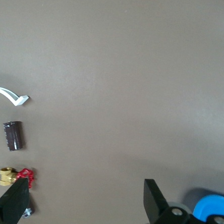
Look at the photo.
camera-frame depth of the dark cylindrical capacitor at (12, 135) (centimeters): 40.1
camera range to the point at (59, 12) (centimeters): 40.7
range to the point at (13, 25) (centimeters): 41.1
